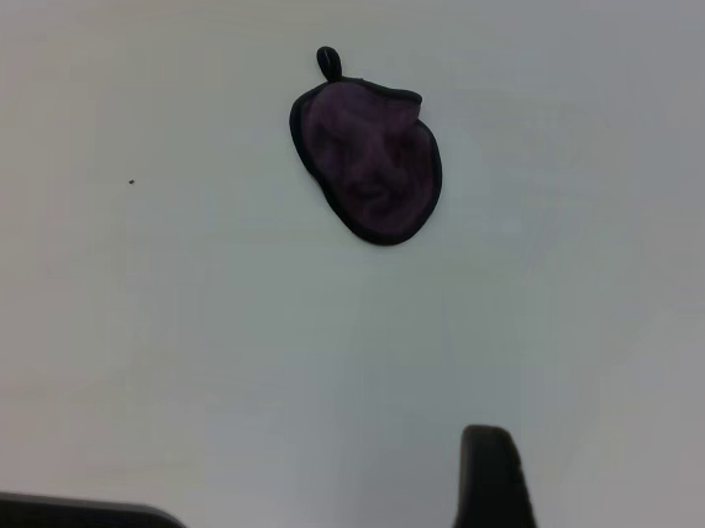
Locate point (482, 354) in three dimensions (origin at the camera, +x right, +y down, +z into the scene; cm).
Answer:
(9.1, 6.4, 52.9)

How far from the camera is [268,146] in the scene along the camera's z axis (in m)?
0.615

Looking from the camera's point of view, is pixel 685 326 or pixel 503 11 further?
pixel 503 11

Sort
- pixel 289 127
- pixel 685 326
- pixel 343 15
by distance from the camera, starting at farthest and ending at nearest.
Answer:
pixel 343 15, pixel 289 127, pixel 685 326

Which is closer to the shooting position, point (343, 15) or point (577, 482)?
point (577, 482)

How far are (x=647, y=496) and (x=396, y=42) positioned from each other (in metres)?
0.438

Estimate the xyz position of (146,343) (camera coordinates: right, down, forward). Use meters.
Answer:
(-0.140, 0.054, 0.512)

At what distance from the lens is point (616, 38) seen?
0.723 meters

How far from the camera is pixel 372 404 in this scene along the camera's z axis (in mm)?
502

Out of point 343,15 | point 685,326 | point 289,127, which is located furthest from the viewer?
point 343,15

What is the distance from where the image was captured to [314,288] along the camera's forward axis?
0.547 m

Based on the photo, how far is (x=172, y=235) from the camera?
0.561 meters

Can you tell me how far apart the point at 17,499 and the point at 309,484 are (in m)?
0.173

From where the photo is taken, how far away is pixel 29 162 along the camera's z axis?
585 millimetres

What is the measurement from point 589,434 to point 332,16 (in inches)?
17.26

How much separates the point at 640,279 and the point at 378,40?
0.316 metres

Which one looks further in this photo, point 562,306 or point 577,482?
point 562,306

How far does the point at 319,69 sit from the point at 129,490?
0.389 metres

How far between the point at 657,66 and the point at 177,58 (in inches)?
17.29

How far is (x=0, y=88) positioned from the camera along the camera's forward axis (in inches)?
24.55

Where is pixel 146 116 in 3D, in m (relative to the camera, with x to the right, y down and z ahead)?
(-0.169, -0.121, 0.620)

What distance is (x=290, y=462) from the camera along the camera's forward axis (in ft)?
1.562

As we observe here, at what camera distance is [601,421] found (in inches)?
20.05
